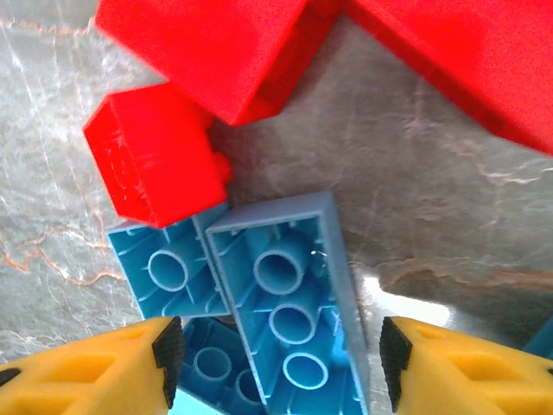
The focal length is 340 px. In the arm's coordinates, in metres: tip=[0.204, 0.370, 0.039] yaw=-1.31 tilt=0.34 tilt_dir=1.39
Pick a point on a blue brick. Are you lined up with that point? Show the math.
Blue brick: pixel (289, 293)
Spot straight below the gripper: (282, 329)
Error right in the image ≈ 0.000 m
Error up in the image ≈ 0.009 m
Image right, in the arm's axes = (cos(yaw), sin(yaw)) = (cos(-1.31), sin(-1.31)) = (0.258, -0.966)
Image up, in the arm's axes = (-sin(yaw), cos(yaw)) = (0.966, 0.258)
Move = error right × image right + error up × image up = 0.000 × (0.258, -0.966) + 0.009 × (0.966, 0.258) = (0.009, 0.002) m
Goal = tip + move = (0.204, 0.370) + (0.009, 0.002) = (0.213, 0.372) m
Distance to move = √(0.009² + 0.002²) = 0.009 m
Lined up (within 0.02 m)? 0.009 < 0.02, so yes
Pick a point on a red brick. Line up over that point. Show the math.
Red brick: pixel (160, 165)
Spot straight below the gripper: (282, 329)
Error right in the image ≈ -0.027 m
Error up in the image ≈ 0.047 m
Image right, in the arm's axes = (cos(yaw), sin(yaw)) = (cos(-1.31), sin(-1.31)) = (0.258, -0.966)
Image up, in the arm's axes = (-sin(yaw), cos(yaw)) = (0.966, 0.258)
Move = error right × image right + error up × image up = -0.027 × (0.258, -0.966) + 0.047 × (0.966, 0.258) = (0.038, 0.038) m
Goal = tip + move = (0.204, 0.370) + (0.038, 0.038) = (0.242, 0.408) m
Distance to move = √(0.038² + 0.038²) = 0.054 m
Lined up before moving (within 0.02 m)? 0.054 ≥ 0.02, so no
